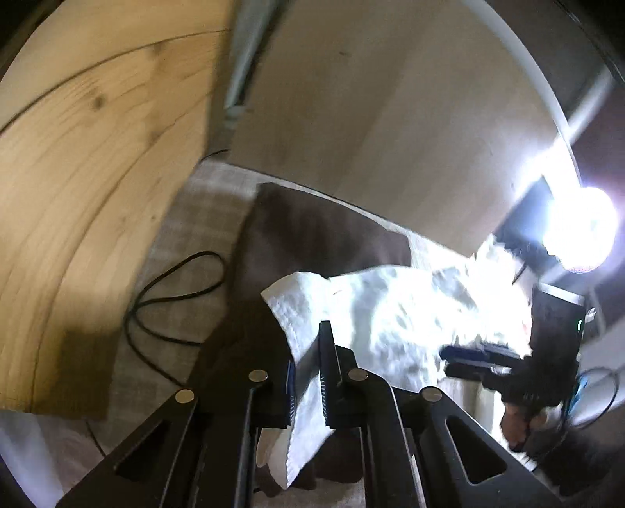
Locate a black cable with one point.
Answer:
[168, 297]

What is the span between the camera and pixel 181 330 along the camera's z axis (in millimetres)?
173

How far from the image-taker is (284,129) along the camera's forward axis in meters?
0.27

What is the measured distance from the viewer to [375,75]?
0.706 ft

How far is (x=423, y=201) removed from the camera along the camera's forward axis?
35.1 centimetres

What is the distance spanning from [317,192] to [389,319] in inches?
8.31

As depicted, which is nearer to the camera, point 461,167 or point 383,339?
point 383,339

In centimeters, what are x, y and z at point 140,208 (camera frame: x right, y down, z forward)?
(-14.5, -4.6, 16.5)

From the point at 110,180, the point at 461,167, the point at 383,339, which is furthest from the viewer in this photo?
the point at 461,167

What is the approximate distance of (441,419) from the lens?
0.05 m

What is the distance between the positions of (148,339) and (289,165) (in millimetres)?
266

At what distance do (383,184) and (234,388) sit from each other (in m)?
0.33

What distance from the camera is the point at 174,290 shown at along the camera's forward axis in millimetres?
187

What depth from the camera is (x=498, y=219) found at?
1.205 ft

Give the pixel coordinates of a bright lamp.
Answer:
[578,230]

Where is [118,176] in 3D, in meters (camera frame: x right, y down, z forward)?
(-0.135, -0.060, 0.121)

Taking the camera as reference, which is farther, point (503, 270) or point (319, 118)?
point (503, 270)

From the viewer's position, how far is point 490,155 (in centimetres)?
27.7

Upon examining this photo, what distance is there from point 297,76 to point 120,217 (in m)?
0.24
